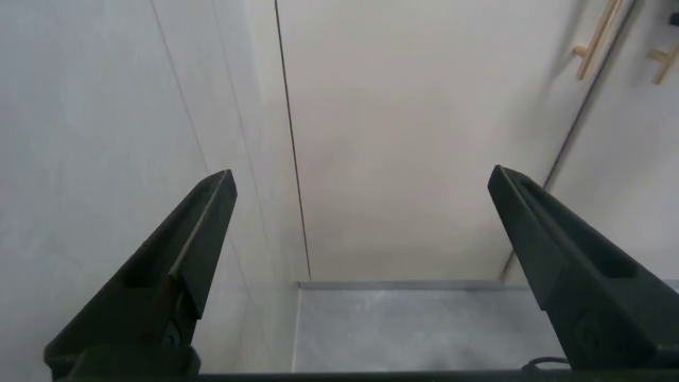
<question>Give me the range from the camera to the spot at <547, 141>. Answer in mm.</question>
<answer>approximately 499mm</answer>
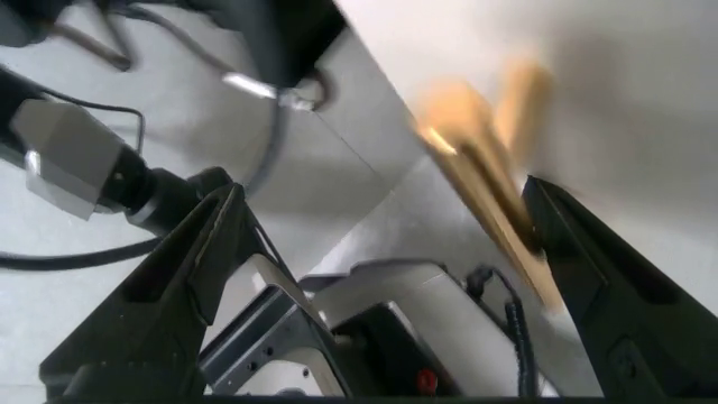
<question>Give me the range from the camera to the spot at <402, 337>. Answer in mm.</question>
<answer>approximately 706mm</answer>
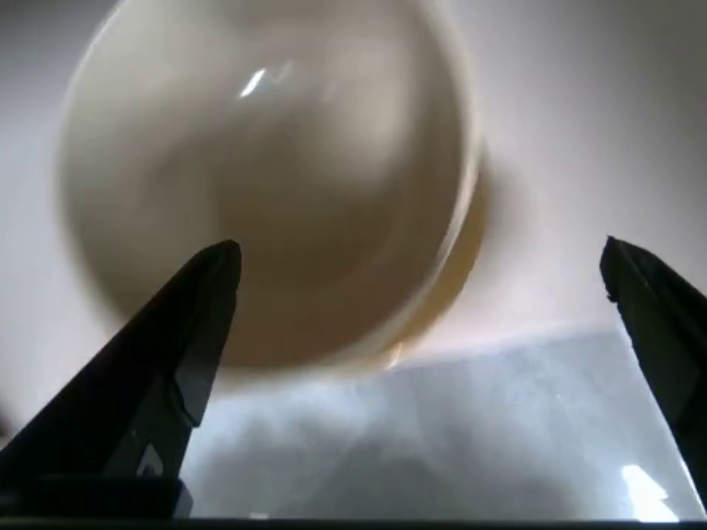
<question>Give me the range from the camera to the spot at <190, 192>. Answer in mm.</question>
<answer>approximately 207mm</answer>
